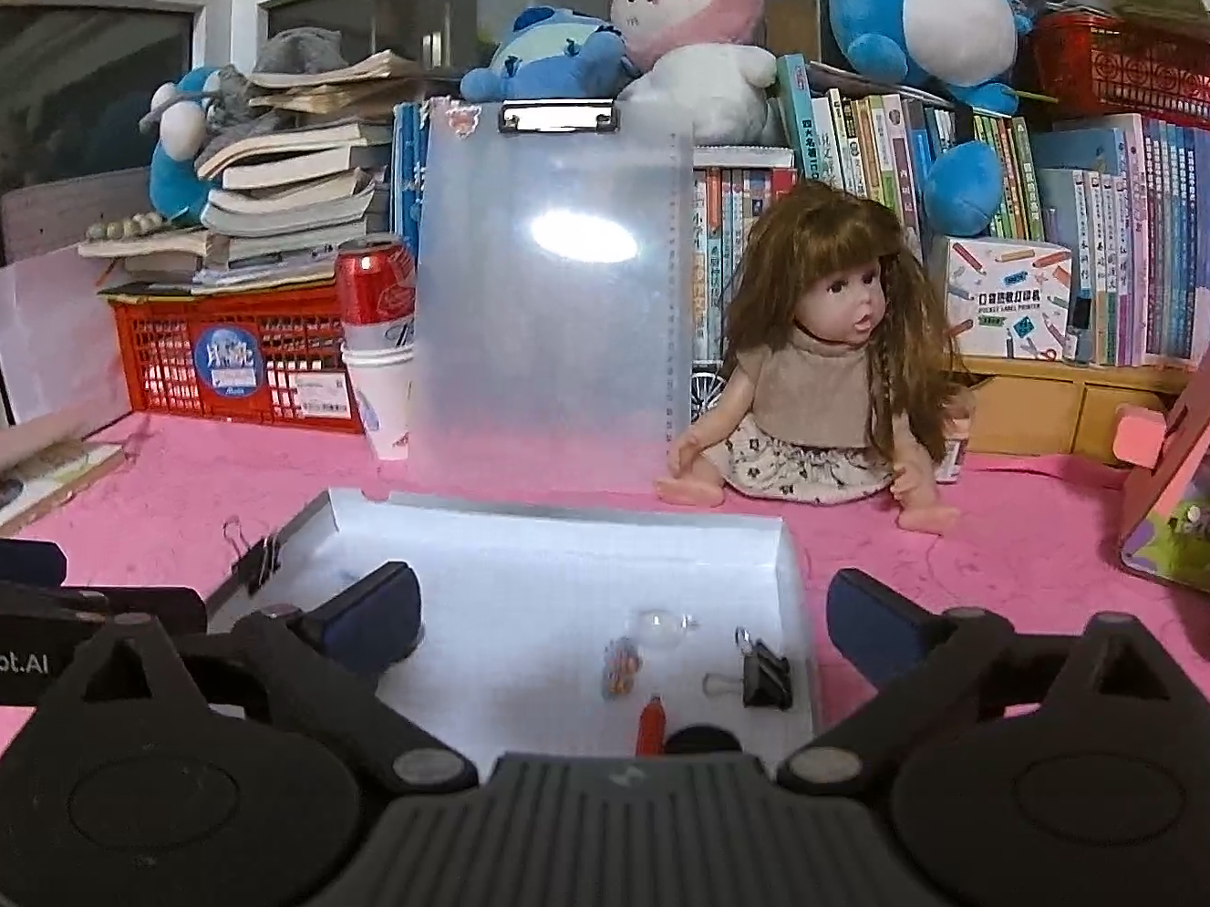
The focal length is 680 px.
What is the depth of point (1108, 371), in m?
0.49
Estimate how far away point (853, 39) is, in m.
0.50
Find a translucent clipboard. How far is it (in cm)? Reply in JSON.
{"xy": [553, 355], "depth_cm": 52.8}
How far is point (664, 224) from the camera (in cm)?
52.6
